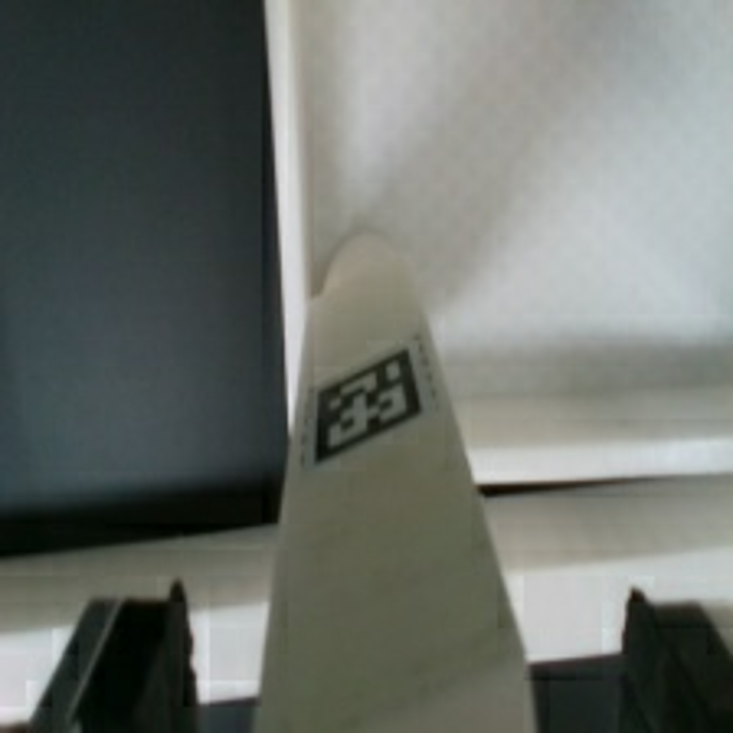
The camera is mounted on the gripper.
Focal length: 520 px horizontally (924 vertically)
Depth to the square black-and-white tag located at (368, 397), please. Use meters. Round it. Approximately 0.10 m
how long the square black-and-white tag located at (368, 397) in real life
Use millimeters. Approximately 22 mm
